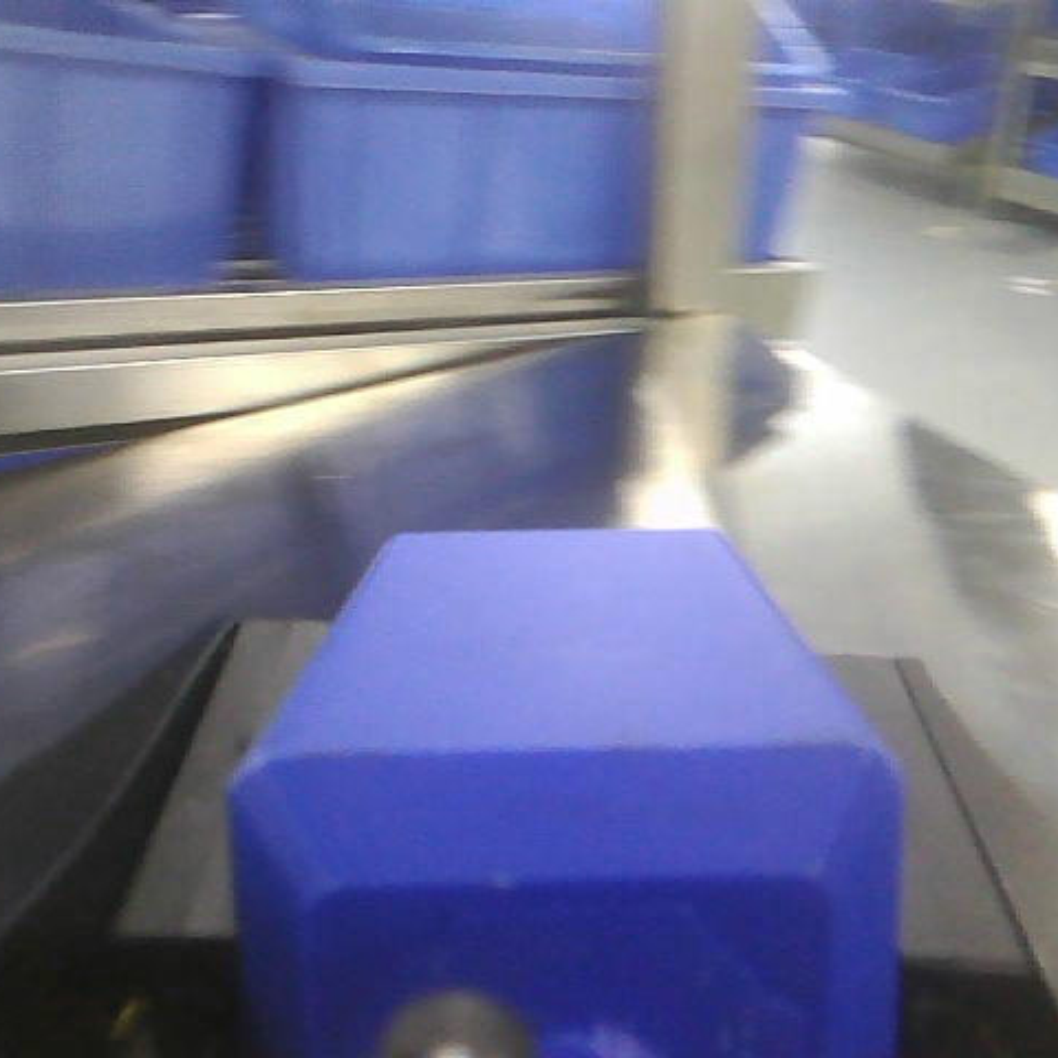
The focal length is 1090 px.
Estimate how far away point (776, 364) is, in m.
0.786
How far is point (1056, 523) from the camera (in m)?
0.582
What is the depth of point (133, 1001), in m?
0.077
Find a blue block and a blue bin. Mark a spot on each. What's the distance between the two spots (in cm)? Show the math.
Blue block: pixel (565, 783), depth: about 7.0 cm
Blue bin: pixel (56, 142), depth: about 66.4 cm
Offset across the image: about 36.8 cm
Depth offset = 66.4 - 7.0 = 59.4 cm
Distance = sqrt(offset across the image^2 + depth offset^2) = sqrt(36.8^2 + 59.4^2) = 69.9 cm
